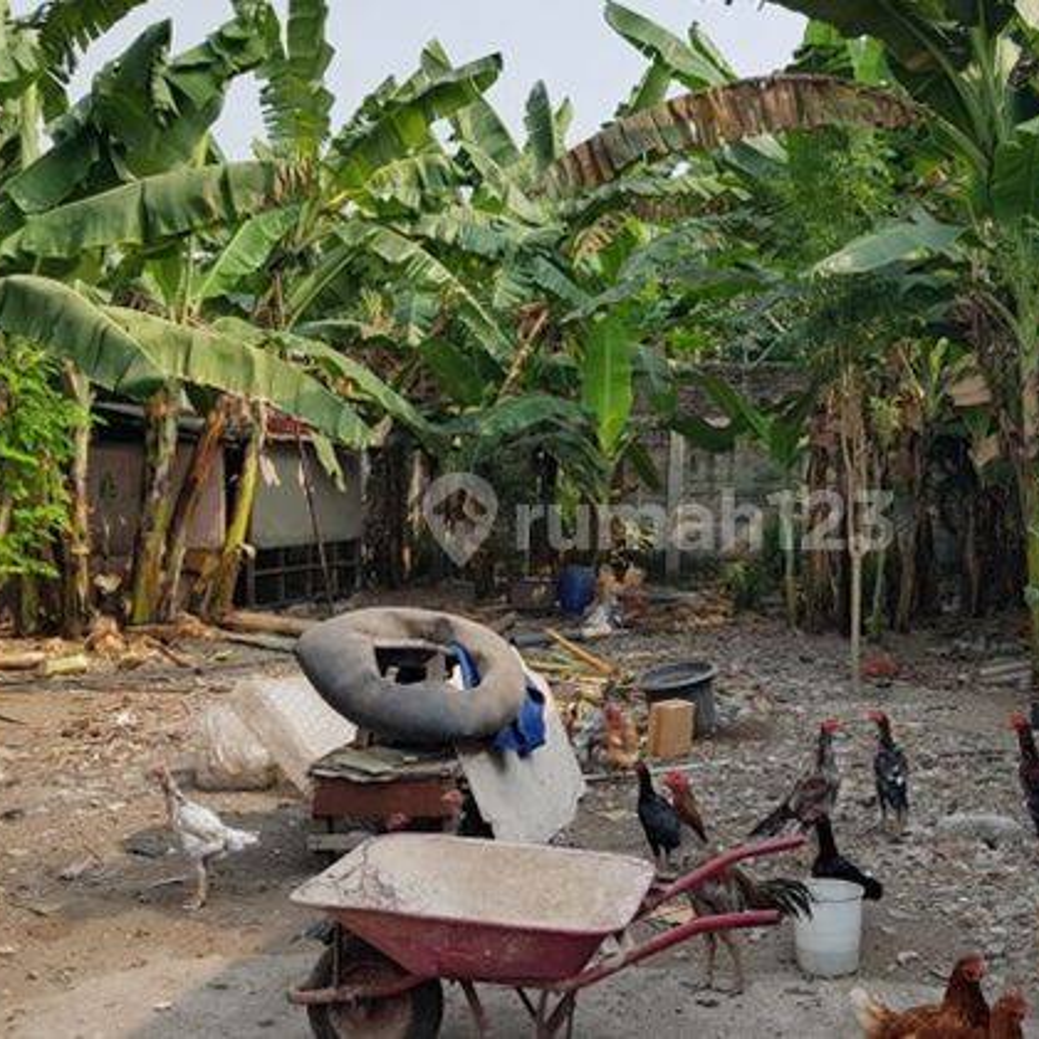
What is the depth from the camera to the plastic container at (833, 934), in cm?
489.5
